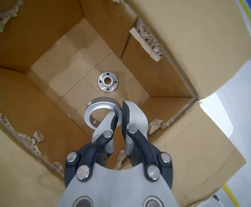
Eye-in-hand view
How far off is the small round metal disc seen at <113, 77> from whoever took this picture? Measure in metres.
0.270 metres
Would the small round metal disc seen at <113, 77> make it through a 0.03 metres-wide passage? True or false?
false
